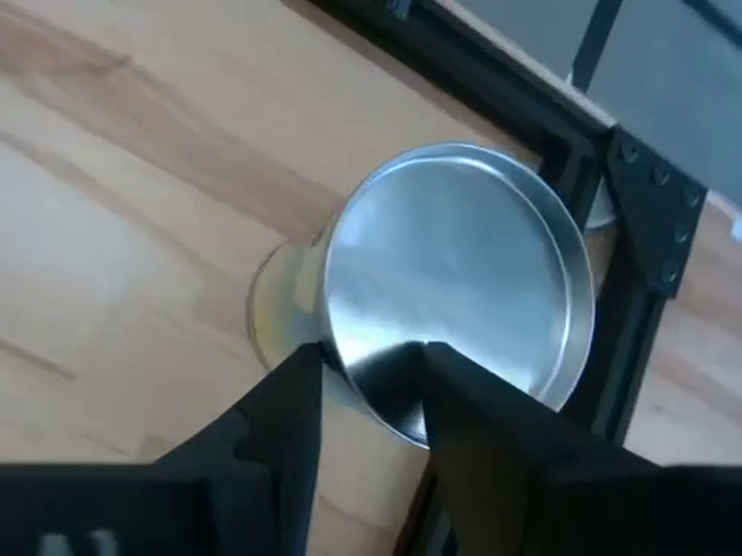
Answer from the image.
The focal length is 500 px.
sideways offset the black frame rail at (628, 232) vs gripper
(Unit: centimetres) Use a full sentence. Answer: The sideways correction needed to align the end effector with the black frame rail at (628, 232) is 13.1 centimetres right.
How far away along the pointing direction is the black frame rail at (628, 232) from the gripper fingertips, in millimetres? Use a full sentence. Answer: Depth-wise, along the approach, the black frame rail at (628, 232) lies in front of the fingers by 130 millimetres.
